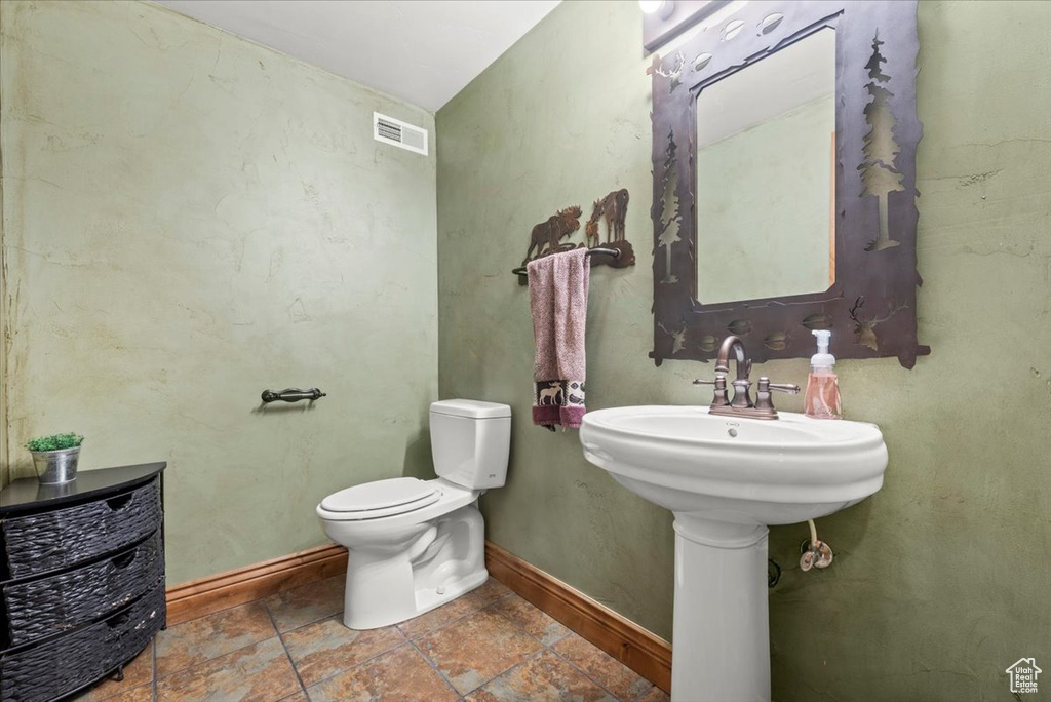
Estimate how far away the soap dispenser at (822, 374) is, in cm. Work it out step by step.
Endpoints: (822, 330), (822, 419)
True size ≈ 19.2 cm
Size in the image = 419 - 330 = 89 px
Focal length ≈ 450 px
Distance = focal length × true size / size in the image = 450 × 19.2 / 89 = 97.1 cm
